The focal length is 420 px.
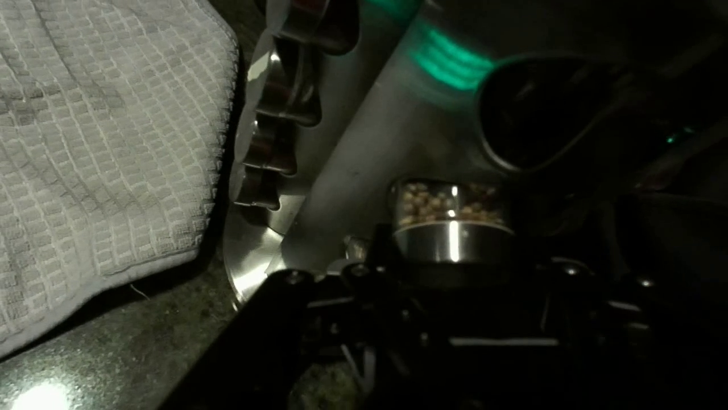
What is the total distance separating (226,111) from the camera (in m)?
0.382

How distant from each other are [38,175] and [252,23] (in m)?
0.273

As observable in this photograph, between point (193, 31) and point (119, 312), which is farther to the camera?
point (193, 31)

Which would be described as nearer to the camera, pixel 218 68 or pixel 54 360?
pixel 54 360

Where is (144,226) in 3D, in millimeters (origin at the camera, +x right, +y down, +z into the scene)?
(-168, 15, 315)

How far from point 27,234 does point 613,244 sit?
1.670 feet

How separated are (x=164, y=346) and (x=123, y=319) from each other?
0.117 feet

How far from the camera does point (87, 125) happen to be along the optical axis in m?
0.356

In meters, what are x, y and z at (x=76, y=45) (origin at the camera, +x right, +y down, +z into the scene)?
(-0.273, -0.152, 0.392)

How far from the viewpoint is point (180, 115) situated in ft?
1.228

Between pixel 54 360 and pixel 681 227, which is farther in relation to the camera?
pixel 681 227

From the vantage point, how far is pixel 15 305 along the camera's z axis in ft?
0.935

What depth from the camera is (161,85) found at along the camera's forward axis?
39.7 cm

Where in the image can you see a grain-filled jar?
(454, 225)

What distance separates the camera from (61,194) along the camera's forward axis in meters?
0.326

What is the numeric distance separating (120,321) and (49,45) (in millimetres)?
263

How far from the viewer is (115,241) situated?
12.10 inches

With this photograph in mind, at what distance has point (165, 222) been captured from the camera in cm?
31.4
